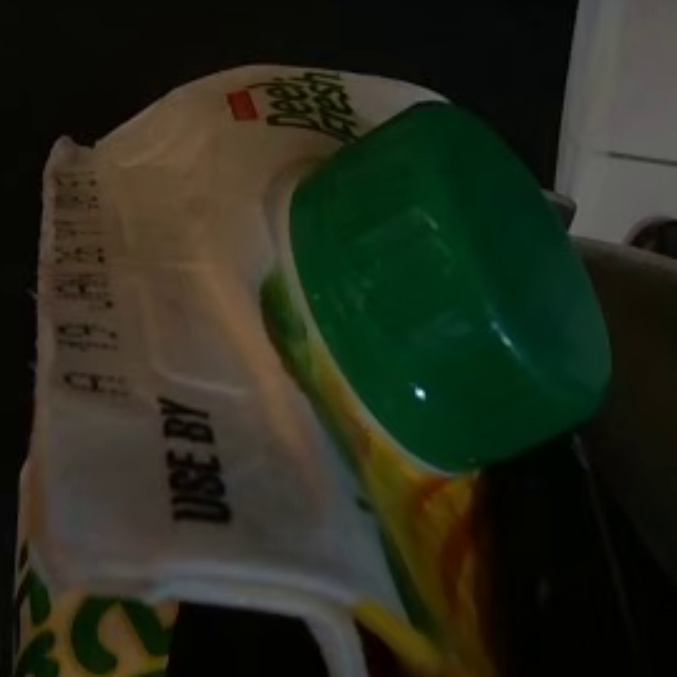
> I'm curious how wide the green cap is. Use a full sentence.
The physical width of the green cap comes out to 1.9 cm.
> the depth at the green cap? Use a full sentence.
From the lens, the green cap is about 6.6 cm away.
